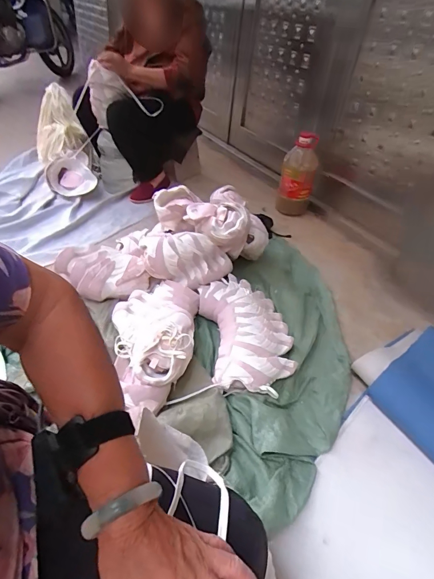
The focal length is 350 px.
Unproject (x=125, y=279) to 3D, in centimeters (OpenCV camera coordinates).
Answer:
(-27.4, -3.0, 105.5)

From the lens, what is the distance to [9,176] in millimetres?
1740

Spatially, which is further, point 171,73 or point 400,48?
point 171,73

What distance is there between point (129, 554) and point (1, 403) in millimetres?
216

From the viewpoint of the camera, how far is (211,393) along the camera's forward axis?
834 mm

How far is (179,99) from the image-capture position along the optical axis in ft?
4.91

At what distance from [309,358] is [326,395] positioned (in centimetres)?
12.4

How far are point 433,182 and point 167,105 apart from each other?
3.622 ft

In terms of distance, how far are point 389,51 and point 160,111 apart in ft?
2.91

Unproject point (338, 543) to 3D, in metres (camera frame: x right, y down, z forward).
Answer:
(0.244, 0.511, 0.705)

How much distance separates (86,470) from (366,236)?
150.6cm

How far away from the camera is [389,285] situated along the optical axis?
134.2 cm

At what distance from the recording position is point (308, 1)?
140.6 cm

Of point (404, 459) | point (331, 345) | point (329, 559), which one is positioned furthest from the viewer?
point (331, 345)

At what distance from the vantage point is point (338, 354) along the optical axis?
100.8cm

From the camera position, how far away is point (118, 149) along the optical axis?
154.2 centimetres

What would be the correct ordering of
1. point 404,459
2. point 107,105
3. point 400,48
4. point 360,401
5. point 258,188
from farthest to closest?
point 258,188
point 107,105
point 400,48
point 360,401
point 404,459

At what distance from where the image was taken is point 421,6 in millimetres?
1103

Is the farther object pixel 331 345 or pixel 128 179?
pixel 128 179

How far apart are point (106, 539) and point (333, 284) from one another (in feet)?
3.99

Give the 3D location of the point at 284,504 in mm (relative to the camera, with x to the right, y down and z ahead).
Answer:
(136, 437, 713)

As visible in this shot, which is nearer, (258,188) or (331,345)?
(331,345)

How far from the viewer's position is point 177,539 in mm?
273
